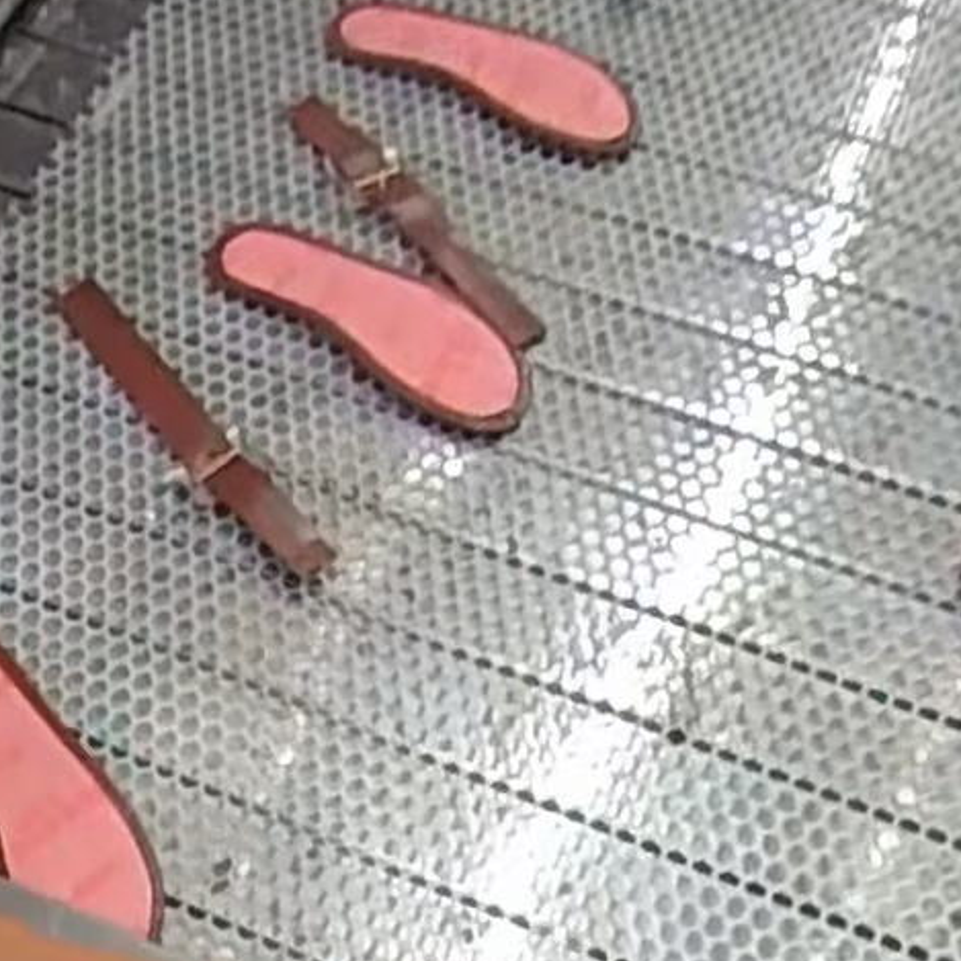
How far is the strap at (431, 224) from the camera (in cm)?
93.1
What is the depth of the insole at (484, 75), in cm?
97.9
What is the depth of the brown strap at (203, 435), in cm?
87.8
